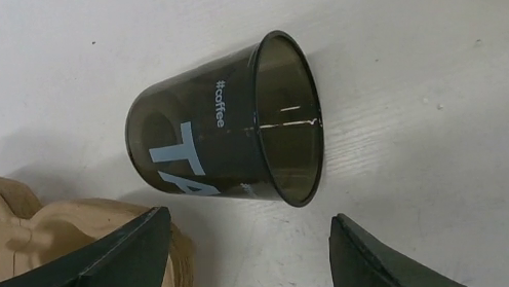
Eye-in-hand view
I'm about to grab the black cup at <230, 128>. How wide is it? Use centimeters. 6.8
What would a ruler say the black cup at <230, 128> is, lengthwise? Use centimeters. 10.8
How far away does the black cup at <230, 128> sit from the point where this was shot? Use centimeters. 17.3
